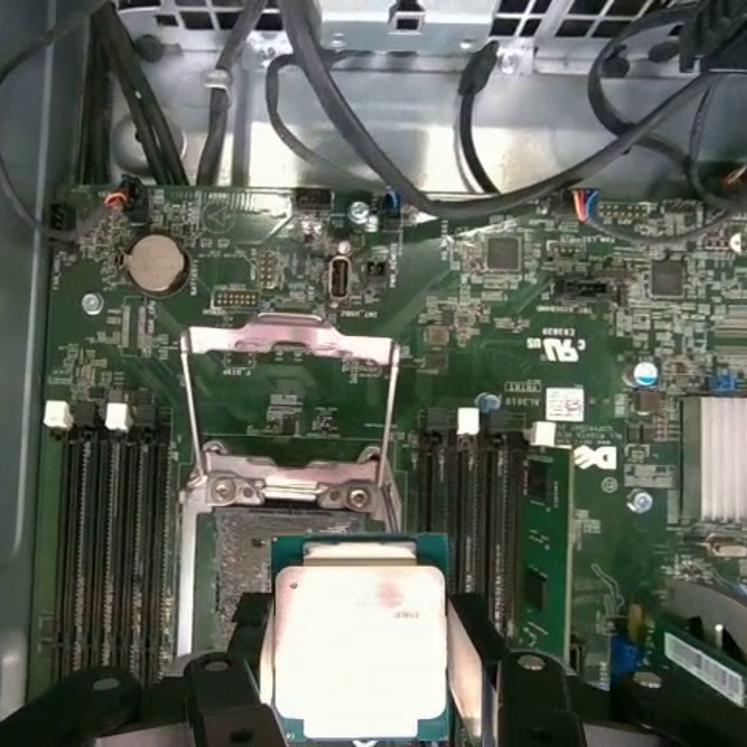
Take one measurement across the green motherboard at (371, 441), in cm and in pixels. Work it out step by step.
Real size ≈ 23.5 cm
Opposite edges: (42, 441), (735, 441)
Apparent size = 735 − 42 = 693 px
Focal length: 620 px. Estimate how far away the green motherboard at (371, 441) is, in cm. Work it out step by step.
Depth = focal length × real size ÷ apparent size = 620 × 23.5 ÷ 693 = 21.0 cm
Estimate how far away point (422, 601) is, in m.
0.155
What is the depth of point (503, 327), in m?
0.217
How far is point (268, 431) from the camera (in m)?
0.217
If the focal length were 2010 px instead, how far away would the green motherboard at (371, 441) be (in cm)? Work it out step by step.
Depth = focal length × real size ÷ apparent size = 2010 × 23.5 ÷ 693 = 68.2 cm
